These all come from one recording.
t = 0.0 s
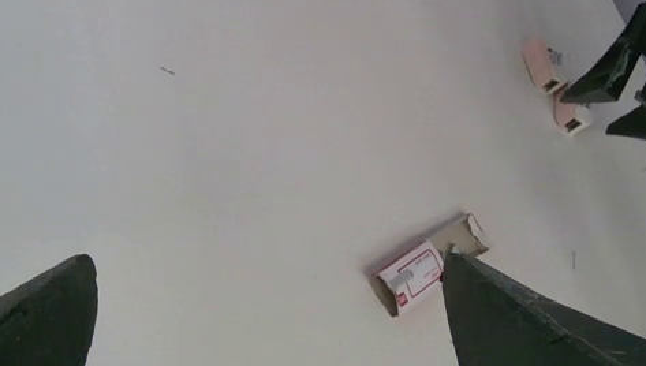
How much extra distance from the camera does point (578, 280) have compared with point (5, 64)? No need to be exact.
By about 19 centimeters.
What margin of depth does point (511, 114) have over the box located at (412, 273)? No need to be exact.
My estimate is 18 centimeters.
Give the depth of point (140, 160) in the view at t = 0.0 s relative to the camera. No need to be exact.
The depth is 44 centimeters.
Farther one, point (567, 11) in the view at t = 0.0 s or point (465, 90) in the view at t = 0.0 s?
Point (567, 11) in the view at t = 0.0 s, it's more distant.
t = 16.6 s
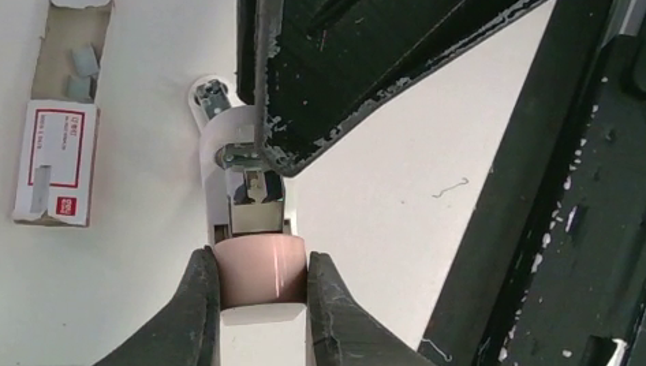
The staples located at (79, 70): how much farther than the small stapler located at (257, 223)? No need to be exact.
About 18 centimeters.
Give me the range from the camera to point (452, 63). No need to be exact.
I'd say 35 centimeters.
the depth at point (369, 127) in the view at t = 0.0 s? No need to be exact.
Point (369, 127) in the view at t = 0.0 s sits about 56 centimeters away.
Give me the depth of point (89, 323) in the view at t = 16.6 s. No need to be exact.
Somewhere near 30 centimeters.
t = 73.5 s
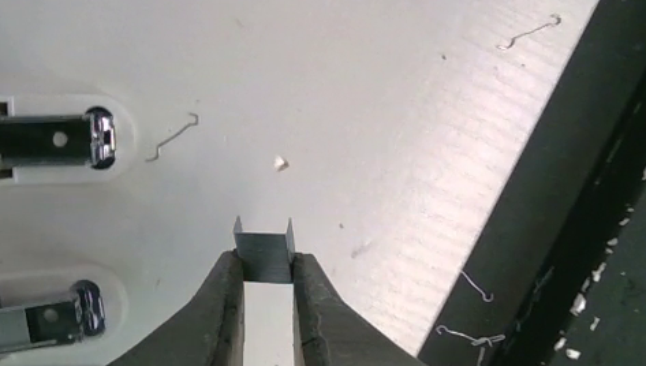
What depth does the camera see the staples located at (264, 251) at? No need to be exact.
It's 13 centimeters away.
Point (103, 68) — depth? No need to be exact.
I'd say 18 centimeters.
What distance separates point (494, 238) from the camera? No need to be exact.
I'd estimate 20 centimeters.
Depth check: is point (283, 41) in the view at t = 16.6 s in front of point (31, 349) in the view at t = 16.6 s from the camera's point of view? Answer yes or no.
yes
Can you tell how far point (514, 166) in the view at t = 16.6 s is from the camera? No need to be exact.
34 centimeters, roughly.
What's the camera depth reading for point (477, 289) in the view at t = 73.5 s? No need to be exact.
Roughly 20 centimeters.
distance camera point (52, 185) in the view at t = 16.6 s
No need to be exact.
Maybe 30 centimeters.
